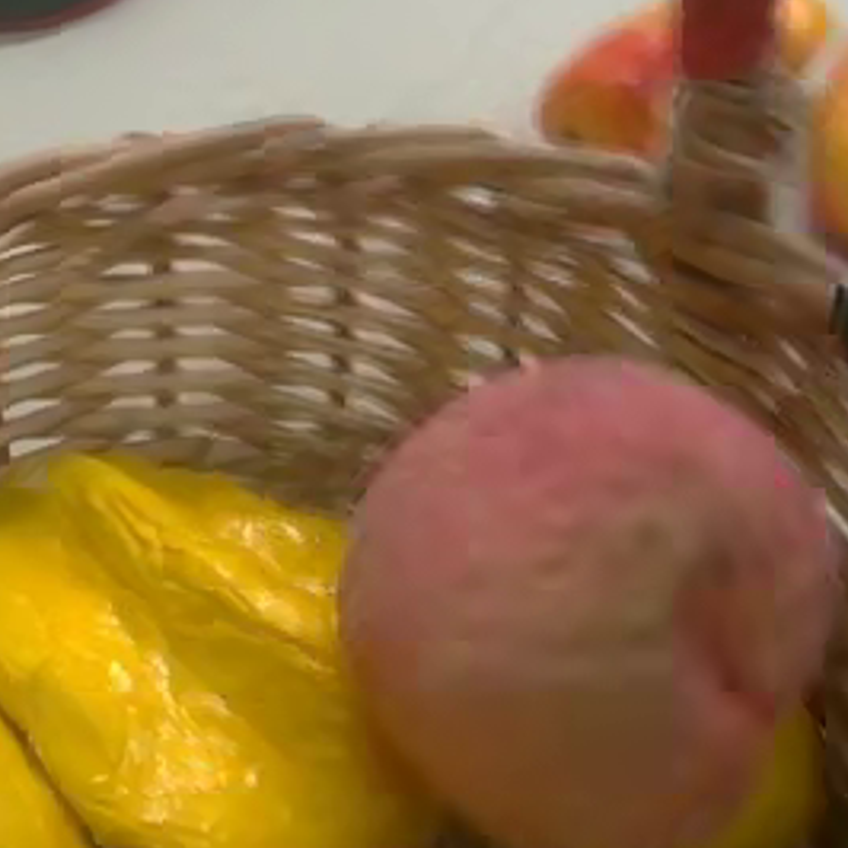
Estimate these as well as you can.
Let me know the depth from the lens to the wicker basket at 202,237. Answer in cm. 23.2 centimetres
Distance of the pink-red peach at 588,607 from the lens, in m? 0.152 metres
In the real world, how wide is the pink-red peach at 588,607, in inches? 2.4 inches
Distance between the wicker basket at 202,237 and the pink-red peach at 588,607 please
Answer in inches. 4.1 inches
